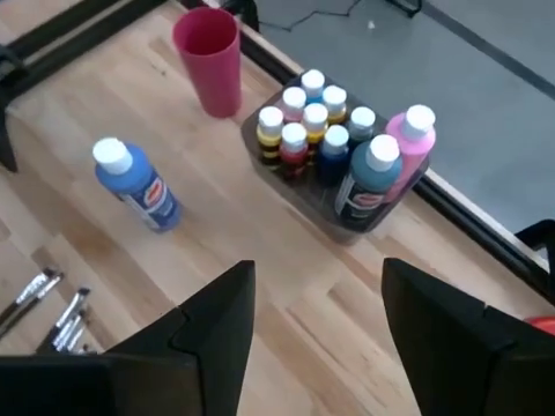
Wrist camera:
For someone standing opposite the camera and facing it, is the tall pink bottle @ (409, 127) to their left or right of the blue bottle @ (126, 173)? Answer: Left
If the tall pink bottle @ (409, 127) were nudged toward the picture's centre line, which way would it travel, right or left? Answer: Left
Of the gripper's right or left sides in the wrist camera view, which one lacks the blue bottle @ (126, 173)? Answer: Right
